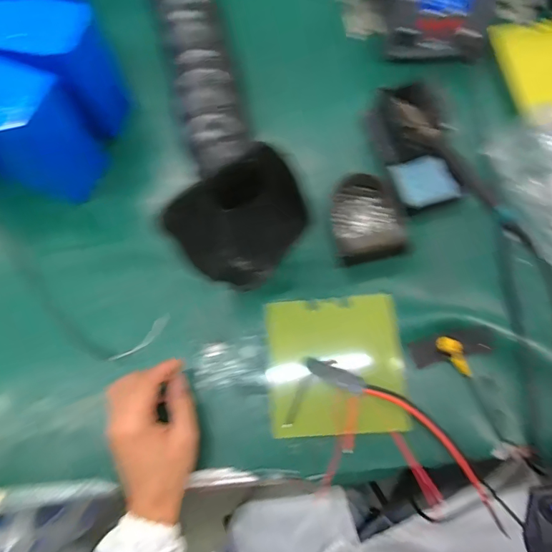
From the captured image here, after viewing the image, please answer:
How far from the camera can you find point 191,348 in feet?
1.62

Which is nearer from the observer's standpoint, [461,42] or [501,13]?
[461,42]

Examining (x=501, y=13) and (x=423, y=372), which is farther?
(x=501, y=13)

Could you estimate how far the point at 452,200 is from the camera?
52.3 cm

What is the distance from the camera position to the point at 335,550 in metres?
0.51

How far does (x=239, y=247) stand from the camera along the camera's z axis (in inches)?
19.36

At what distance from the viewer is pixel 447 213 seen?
52.8 cm

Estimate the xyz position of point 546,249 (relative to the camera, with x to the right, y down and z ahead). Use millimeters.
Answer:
(290, -28, 481)

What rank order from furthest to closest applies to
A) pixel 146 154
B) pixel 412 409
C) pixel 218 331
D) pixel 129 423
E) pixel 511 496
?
pixel 146 154, pixel 511 496, pixel 218 331, pixel 412 409, pixel 129 423

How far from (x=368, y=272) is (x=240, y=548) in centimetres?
35.8

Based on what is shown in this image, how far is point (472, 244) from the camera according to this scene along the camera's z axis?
1.719 feet

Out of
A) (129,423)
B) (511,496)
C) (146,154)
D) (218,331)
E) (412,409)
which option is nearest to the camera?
(129,423)

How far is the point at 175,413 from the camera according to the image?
426mm

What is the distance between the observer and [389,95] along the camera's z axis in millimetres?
529

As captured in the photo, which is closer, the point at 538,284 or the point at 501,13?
the point at 538,284

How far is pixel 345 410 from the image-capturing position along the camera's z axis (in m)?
0.45

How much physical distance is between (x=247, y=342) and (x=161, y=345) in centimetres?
9.8

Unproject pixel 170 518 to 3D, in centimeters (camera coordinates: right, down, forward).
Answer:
(-9.3, 21.3, 39.5)

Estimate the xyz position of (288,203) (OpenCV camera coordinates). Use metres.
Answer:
(0.013, -0.078, 0.483)

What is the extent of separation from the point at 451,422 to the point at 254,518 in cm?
25.6

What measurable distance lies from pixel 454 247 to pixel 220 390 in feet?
1.05

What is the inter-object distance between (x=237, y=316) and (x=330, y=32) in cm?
63.1

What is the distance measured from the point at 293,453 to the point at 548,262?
33.6 cm
